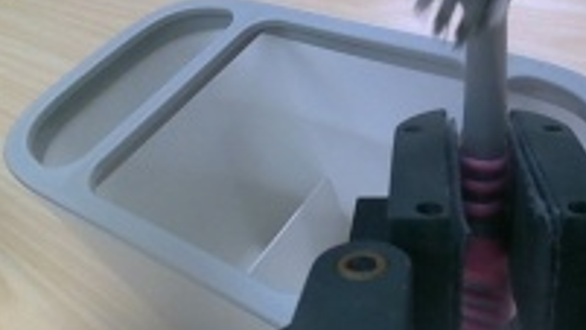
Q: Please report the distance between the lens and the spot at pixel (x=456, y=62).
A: about 0.147 meters
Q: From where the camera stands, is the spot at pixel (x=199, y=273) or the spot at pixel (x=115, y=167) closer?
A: the spot at pixel (x=199, y=273)
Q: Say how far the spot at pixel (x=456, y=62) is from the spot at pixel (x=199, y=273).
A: about 0.074 meters
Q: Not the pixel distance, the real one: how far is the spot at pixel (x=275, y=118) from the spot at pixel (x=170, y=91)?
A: about 0.052 meters
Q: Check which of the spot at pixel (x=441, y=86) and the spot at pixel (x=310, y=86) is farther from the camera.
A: the spot at pixel (x=310, y=86)
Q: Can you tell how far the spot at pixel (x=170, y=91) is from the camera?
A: about 0.175 meters
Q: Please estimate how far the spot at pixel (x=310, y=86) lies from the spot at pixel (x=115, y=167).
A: about 0.064 meters
